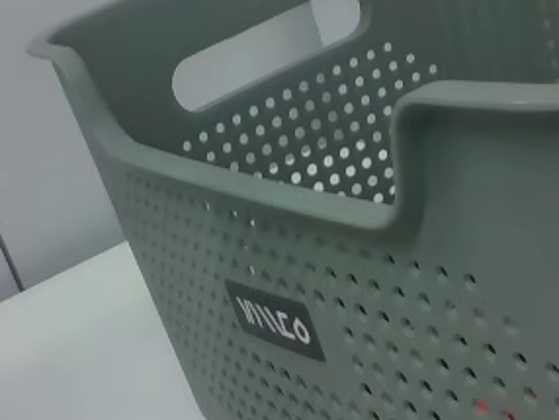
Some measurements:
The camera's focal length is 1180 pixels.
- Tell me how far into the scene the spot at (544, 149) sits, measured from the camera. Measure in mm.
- 245 mm
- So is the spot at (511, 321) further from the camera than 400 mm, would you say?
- no
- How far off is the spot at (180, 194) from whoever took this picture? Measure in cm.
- 41 cm
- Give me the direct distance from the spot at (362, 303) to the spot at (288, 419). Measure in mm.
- 106 mm
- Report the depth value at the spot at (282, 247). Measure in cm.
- 36 cm
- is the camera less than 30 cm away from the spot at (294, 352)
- no
